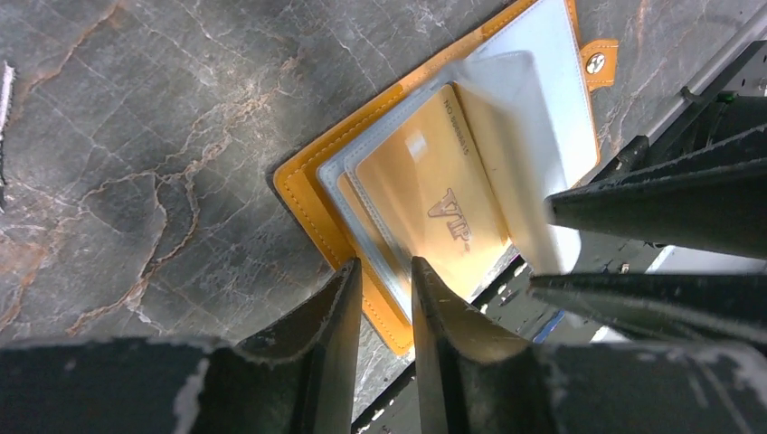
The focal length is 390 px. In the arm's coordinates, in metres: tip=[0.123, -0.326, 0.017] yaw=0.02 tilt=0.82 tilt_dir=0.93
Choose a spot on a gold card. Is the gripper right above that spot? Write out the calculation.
Gold card: pixel (421, 178)
Spot straight below the gripper: (382, 266)
Gap right in the picture: about 0.018 m
Gap up in the picture: about 0.032 m
Picture right, in the arm's axes = (cos(yaw), sin(yaw)) = (cos(0.02), sin(0.02)) = (1.000, 0.020)
Picture up, in the arm's axes = (-sin(yaw), cos(yaw)) = (-0.020, 1.000)
Move = gap right * picture right + gap up * picture up = 0.018 * (1.000, 0.020) + 0.032 * (-0.020, 1.000) = (0.017, 0.032) m
New position = tip + move = (0.123, -0.326) + (0.017, 0.032) = (0.140, -0.294) m
Length of the move = sqrt(0.017^2 + 0.032^2) = 0.036 m
Lined up (within 0.02 m)? 0.036 >= 0.02, so no
